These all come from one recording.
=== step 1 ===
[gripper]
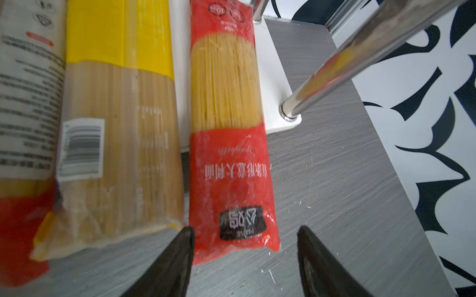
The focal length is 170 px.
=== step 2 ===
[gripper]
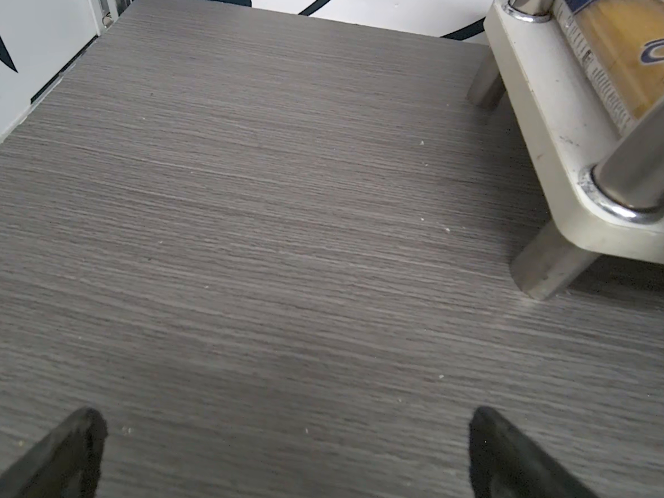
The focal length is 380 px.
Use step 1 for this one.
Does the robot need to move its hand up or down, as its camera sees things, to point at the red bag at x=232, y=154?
The answer is up.
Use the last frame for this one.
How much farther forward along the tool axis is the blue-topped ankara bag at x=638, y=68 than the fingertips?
The blue-topped ankara bag at x=638, y=68: 12.0 centimetres.
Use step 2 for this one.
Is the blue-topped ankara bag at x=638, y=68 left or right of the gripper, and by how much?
It comes to 16.8 centimetres to the right.
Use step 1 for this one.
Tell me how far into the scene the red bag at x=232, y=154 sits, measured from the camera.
Approximately 14.5 centimetres.
